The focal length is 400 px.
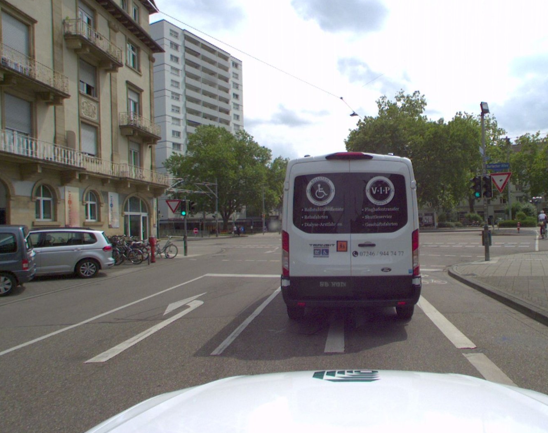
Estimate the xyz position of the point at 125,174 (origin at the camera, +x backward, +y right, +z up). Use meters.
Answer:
(-29.07, -9.60, 2.77)

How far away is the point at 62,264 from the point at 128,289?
3843 mm

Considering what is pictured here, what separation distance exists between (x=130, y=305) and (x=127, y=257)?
997 cm

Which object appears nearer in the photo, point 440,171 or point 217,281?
point 217,281

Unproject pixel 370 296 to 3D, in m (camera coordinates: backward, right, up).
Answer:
(-5.21, 1.33, -1.06)

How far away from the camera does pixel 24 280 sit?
11547 mm

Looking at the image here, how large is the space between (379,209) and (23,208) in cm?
1965

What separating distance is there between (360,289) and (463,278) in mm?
5536

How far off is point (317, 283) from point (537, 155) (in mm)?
82274

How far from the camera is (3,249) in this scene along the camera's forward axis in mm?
11444

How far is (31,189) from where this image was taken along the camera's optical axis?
20.9m

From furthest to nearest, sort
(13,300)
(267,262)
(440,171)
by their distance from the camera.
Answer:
(440,171) > (267,262) > (13,300)

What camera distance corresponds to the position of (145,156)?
31785 mm

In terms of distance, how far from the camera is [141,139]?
103 ft

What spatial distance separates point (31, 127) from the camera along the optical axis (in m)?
21.3

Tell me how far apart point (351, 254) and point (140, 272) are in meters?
12.4

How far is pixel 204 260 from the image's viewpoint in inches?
770

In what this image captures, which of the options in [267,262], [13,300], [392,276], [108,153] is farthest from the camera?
[108,153]

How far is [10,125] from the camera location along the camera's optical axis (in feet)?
66.4

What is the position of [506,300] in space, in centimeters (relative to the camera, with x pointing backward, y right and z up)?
(-671, 428, -151)

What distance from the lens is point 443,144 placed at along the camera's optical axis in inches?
1984

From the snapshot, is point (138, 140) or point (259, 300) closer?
point (259, 300)

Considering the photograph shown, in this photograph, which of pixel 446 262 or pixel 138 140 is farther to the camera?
pixel 138 140
